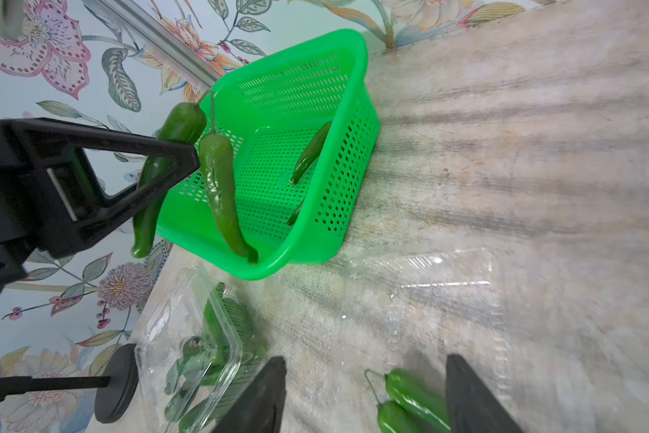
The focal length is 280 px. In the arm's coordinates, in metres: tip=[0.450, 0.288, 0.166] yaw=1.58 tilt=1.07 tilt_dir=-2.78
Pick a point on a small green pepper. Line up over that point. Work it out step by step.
Small green pepper: pixel (300, 170)
Where the gripper would land: (475, 380)
Error right in the picture ≈ -0.175 m
Error up in the picture ≈ 0.230 m
Picture right, in the arm's axes = (cos(yaw), sin(yaw)) = (cos(1.58), sin(1.58)) = (-0.009, 1.000)
Picture up, in the arm's axes = (-sin(yaw), cos(yaw)) = (-1.000, -0.009)
Move = error right × picture right + error up × picture up = -0.175 × (-0.009, 1.000) + 0.230 × (-1.000, -0.009) = (-0.228, -0.177) m
Target = tip + move = (0.450, 0.288) + (-0.228, -0.177) = (0.222, 0.111) m
Distance to move = √((-0.228)² + (-0.177)²) = 0.289 m
Lined up to begin with (within 0.02 m)? 0.289 ≥ 0.02, so no
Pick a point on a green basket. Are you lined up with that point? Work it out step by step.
Green basket: pixel (303, 87)
Where the gripper would land: (475, 380)
Error right in the picture ≈ -0.156 m
Error up in the picture ≈ 0.336 m
Picture right, in the arm's axes = (cos(yaw), sin(yaw)) = (cos(1.58), sin(1.58)) = (-0.009, 1.000)
Picture up, in the arm's axes = (-sin(yaw), cos(yaw)) = (-1.000, -0.009)
Move = error right × picture right + error up × picture up = -0.156 × (-0.009, 1.000) + 0.336 × (-1.000, -0.009) = (-0.335, -0.159) m
Target = tip + move = (0.450, 0.288) + (-0.335, -0.159) = (0.115, 0.129) m
Distance to move = √((-0.335)² + (-0.159)²) = 0.371 m
Lined up (within 0.02 m)? 0.371 ≥ 0.02, so no
